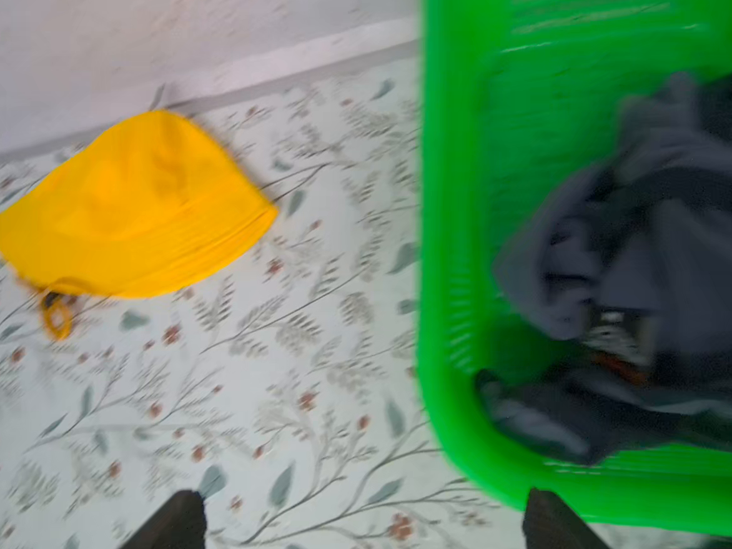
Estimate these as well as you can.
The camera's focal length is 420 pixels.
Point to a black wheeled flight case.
I don't see the black wheeled flight case anywhere in the frame.
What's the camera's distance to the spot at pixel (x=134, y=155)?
41.4 cm
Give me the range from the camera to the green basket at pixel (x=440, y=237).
24.4 cm
